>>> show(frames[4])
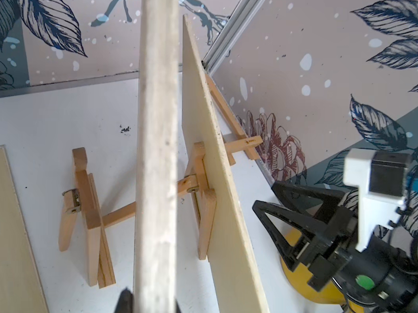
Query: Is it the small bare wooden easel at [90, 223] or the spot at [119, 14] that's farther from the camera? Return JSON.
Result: {"value": "spot at [119, 14]"}
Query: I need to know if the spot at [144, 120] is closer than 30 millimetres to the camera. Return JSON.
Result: {"value": false}
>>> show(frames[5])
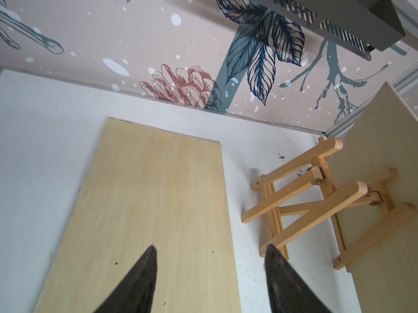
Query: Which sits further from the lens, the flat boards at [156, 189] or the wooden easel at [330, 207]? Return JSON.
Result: {"value": "flat boards"}
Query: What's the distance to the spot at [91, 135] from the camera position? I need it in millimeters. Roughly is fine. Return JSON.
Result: {"value_mm": 398}
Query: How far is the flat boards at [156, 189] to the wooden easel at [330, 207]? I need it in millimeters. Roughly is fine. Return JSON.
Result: {"value_mm": 316}
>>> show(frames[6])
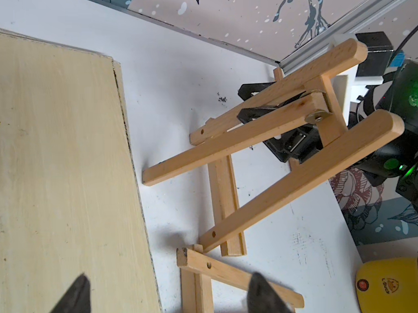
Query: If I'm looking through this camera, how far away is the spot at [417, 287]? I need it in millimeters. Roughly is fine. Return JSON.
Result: {"value_mm": 572}
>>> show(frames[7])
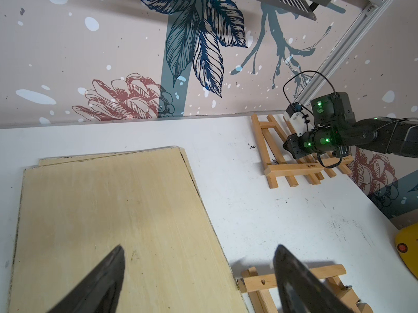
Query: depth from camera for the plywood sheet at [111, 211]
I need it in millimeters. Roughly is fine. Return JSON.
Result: {"value_mm": 303}
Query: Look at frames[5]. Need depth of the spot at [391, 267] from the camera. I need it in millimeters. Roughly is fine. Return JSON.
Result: {"value_mm": 324}
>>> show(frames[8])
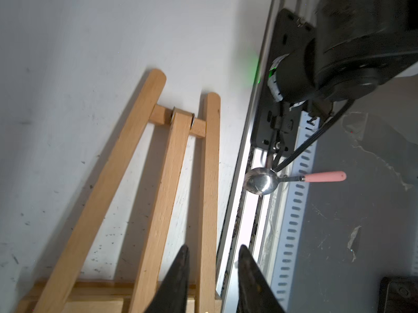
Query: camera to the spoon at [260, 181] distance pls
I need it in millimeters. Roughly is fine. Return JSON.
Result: {"value_mm": 249}
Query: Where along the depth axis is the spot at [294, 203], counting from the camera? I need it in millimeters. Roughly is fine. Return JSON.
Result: {"value_mm": 275}
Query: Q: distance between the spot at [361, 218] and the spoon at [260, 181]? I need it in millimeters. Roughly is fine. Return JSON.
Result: {"value_mm": 235}
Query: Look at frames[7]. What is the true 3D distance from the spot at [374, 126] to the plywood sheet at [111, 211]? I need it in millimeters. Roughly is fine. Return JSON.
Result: {"value_mm": 517}
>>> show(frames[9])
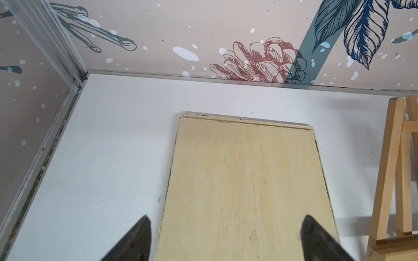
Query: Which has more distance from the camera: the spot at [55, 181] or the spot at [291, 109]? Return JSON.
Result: {"value": "spot at [291, 109]"}
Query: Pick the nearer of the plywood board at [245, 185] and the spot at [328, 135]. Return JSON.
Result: {"value": "plywood board at [245, 185]"}
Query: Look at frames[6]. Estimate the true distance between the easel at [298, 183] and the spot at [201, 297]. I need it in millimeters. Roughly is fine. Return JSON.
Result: {"value_mm": 170}
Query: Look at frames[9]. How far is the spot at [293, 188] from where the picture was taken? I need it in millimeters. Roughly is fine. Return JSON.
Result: {"value_mm": 352}
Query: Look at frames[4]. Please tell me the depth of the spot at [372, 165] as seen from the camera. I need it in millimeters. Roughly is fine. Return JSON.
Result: {"value_mm": 285}
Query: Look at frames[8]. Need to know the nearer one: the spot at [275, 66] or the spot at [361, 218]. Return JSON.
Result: {"value": "spot at [275, 66]"}
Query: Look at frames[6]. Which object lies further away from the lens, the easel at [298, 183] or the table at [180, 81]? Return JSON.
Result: {"value": "table"}
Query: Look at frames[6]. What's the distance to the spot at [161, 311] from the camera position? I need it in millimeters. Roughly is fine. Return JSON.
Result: {"value_mm": 304}
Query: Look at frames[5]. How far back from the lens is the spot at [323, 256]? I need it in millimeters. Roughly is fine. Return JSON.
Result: {"value_mm": 480}
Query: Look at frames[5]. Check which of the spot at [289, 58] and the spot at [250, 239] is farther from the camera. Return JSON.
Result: {"value": "spot at [289, 58]"}
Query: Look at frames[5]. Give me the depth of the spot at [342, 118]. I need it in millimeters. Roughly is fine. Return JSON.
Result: {"value_mm": 792}
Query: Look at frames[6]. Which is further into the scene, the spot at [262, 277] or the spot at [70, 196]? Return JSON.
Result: {"value": "spot at [70, 196]"}
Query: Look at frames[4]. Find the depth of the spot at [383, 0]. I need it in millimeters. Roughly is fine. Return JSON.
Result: {"value_mm": 565}
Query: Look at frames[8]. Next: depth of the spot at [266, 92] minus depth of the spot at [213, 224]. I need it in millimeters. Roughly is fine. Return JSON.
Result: {"value_mm": 40}
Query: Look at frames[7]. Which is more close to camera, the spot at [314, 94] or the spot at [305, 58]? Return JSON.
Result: {"value": "spot at [305, 58]"}
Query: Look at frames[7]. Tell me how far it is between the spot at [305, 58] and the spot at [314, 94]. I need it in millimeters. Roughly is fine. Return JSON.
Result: {"value_mm": 191}
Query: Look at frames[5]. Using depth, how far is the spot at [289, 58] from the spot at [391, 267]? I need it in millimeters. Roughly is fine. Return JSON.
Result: {"value_mm": 522}
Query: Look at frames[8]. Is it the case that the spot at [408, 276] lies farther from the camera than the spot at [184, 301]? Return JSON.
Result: {"value": true}
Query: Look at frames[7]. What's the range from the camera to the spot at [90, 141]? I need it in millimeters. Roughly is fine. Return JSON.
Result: {"value_mm": 398}
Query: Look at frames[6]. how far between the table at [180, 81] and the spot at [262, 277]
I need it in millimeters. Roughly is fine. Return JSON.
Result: {"value_mm": 434}
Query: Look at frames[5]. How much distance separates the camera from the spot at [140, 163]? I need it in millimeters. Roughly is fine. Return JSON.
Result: {"value_mm": 395}
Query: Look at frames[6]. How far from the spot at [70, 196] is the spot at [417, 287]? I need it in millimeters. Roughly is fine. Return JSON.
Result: {"value_mm": 614}
